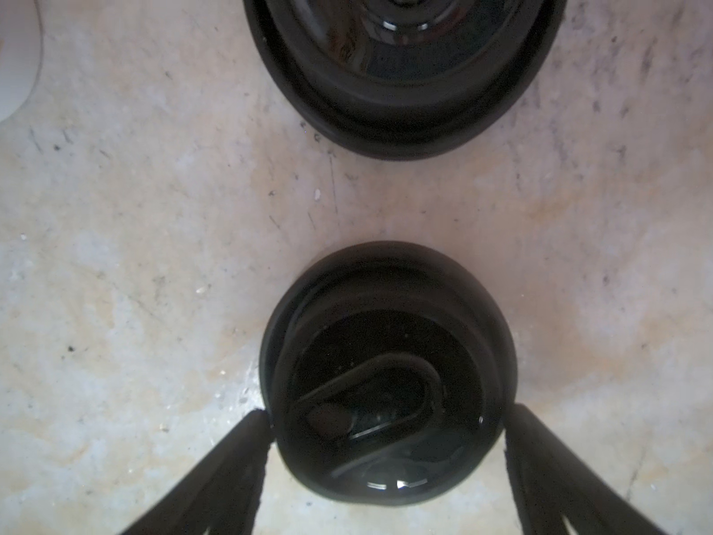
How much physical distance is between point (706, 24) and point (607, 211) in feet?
0.185

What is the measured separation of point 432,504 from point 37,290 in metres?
0.171

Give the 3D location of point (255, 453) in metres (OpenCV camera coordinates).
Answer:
(-0.029, 0.050, 0.090)

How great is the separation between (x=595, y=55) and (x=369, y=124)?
0.072 m

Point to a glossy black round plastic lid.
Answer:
(388, 366)

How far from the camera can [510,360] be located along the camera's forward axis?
0.102 meters

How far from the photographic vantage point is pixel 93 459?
136 millimetres

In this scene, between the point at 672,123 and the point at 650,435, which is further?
the point at 650,435

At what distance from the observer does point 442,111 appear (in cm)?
8.2

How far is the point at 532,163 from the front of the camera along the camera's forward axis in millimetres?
93

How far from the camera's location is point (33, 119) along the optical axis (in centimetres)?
10.9

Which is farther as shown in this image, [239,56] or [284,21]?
[239,56]

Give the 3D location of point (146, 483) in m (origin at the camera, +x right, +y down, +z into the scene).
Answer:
(-0.087, 0.084, 0.136)

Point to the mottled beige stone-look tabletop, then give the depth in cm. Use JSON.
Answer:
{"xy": [114, 277], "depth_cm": 11.8}

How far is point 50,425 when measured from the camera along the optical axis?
0.443 ft

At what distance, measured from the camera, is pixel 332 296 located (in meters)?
0.095

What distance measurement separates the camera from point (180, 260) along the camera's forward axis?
11.3 centimetres

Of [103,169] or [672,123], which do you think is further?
[103,169]

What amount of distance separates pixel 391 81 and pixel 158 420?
14.4 cm
